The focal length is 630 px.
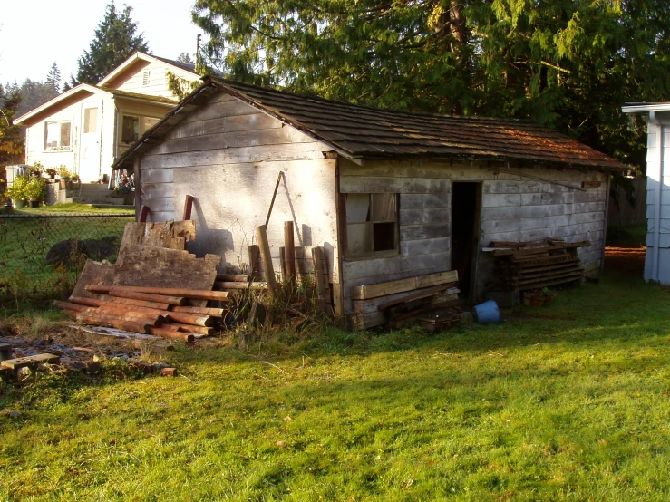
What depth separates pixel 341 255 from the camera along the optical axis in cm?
909

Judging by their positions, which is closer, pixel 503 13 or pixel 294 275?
pixel 294 275

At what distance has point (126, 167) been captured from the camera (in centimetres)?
1240

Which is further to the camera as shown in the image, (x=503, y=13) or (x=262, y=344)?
(x=503, y=13)

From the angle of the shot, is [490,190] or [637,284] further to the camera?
[637,284]

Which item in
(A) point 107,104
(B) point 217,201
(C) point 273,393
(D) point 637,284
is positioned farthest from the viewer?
(A) point 107,104

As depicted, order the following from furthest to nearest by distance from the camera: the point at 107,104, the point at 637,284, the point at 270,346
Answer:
1. the point at 107,104
2. the point at 637,284
3. the point at 270,346

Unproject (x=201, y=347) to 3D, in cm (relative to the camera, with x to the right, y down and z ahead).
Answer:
(-172, 125, 819)

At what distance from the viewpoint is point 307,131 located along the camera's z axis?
9055 mm

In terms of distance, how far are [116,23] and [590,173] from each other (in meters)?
59.5

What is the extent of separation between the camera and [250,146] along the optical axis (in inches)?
397

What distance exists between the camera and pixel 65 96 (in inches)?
1086

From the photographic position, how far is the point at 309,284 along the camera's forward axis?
931 cm

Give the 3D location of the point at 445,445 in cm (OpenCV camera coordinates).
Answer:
(88, 155, 505)

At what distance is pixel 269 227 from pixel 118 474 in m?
5.75

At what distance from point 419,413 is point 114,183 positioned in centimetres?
2185

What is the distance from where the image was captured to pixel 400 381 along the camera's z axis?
6934 millimetres

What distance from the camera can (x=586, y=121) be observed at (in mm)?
19750

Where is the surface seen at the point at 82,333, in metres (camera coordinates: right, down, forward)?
(-3.50, 1.15, 8.78)

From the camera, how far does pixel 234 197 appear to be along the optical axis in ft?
34.0

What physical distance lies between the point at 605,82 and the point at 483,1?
15.1 feet

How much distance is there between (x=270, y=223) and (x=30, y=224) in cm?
1170

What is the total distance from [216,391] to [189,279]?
3.39 m
